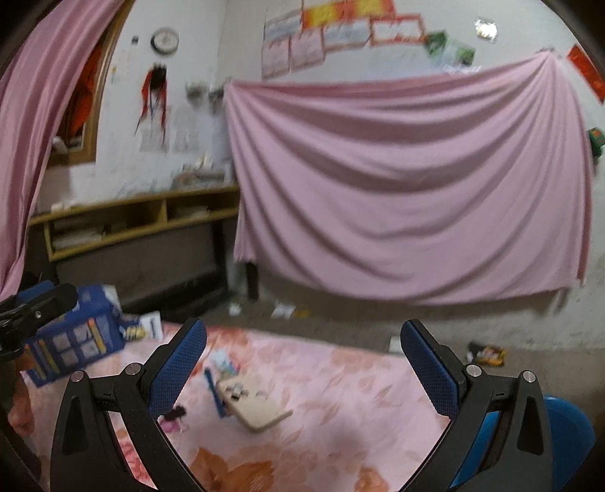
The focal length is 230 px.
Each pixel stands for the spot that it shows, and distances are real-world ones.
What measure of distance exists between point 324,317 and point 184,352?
3.896 ft

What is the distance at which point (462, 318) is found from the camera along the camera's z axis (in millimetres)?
854

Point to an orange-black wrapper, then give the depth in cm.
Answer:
(487, 354), 74.2 cm

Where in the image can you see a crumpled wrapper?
(223, 359)

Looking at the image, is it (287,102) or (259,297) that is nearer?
(287,102)

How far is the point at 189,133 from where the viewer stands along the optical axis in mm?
1157

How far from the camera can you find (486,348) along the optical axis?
2.560 feet

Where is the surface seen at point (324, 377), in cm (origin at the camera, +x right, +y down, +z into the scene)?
(2.8, 14.1, 23.8)

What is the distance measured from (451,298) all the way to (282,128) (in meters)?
1.06

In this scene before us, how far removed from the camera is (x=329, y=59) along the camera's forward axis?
839 millimetres

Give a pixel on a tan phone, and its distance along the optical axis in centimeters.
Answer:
(257, 407), 19.7 centimeters

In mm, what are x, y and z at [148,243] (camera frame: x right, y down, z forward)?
(-819, -54, 1066)

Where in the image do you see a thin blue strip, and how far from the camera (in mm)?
[214,394], 207 mm

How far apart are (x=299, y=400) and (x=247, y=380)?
6.3 centimetres

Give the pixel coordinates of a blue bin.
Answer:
[567,439]

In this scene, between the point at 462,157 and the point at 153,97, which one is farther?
the point at 153,97

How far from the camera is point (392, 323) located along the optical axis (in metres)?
1.04

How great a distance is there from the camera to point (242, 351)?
0.932 ft

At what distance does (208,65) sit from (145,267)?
1372 millimetres

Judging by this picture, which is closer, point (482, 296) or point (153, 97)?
point (482, 296)

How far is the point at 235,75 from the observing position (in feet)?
3.65

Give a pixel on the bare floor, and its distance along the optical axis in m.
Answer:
[340, 325], 1.134 m

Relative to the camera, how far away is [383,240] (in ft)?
2.96
